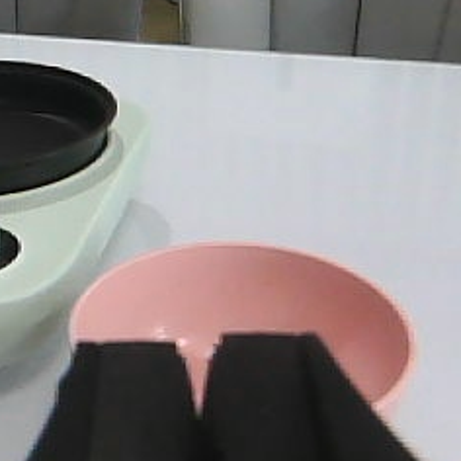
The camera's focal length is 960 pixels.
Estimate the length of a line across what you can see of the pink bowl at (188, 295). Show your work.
Real size: about 13.1 cm
Edge pixels: (73, 315), (410, 329)
Size in pixels = sqrt((410 - 73)^2 + (329 - 315)^2) = 337 px
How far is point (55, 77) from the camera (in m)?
0.588
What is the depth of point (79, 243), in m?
0.431
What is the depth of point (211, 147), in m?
0.691
